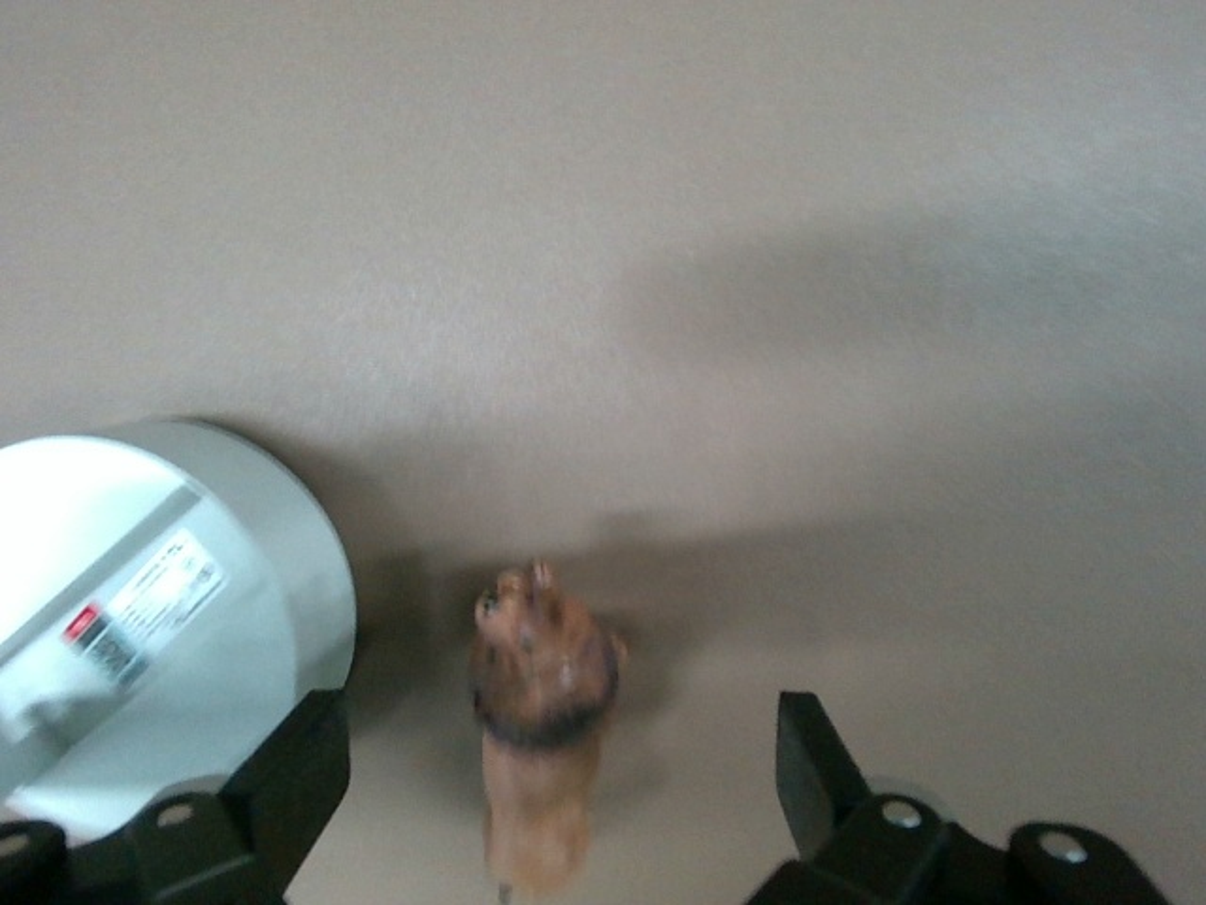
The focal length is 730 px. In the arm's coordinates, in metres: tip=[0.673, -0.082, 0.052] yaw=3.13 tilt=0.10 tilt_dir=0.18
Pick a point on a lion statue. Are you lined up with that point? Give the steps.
Lion statue: pixel (543, 717)
Spot straight below the gripper: (563, 736)
Gap right in the picture ~ -0.001 m
Gap up in the picture ~ 0.011 m
Picture right, in the arm's axes = (cos(yaw), sin(yaw)) = (cos(3.13), sin(3.13)) = (-1.000, 0.012)
Picture up, in the arm's axes = (-sin(yaw), cos(yaw)) = (-0.012, -1.000)
Move = gap right * picture right + gap up * picture up = -0.001 * (-1.000, 0.012) + 0.011 * (-0.012, -1.000) = (0.001, -0.011) m
Target = tip + move = (0.673, -0.082) + (0.001, -0.011) = (0.674, -0.093) m
Distance to move = sqrt(0.001**2 + (-0.011)**2) = 0.011 m
Lined up (within 0.02 m)? 0.011 < 0.02, so yes
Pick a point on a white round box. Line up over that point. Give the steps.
White round box: pixel (170, 585)
Spot straight below the gripper: (563, 736)
Gap right in the picture ~ -0.114 m
Gap up in the picture ~ 0.025 m
Picture right, in the arm's axes = (cos(yaw), sin(yaw)) = (cos(3.13), sin(3.13)) = (-1.000, 0.012)
Picture up, in the arm's axes = (-sin(yaw), cos(yaw)) = (-0.012, -1.000)
Move = gap right * picture right + gap up * picture up = -0.114 * (-1.000, 0.012) + 0.025 * (-0.012, -1.000) = (0.114, -0.026) m
Target = tip + move = (0.673, -0.082) + (0.114, -0.026) = (0.787, -0.108) m
Distance to move = sqrt(0.114**2 + (-0.026)**2) = 0.117 m
Lined up before the move (within 0.02 m)? 0.117 >= 0.02, so no
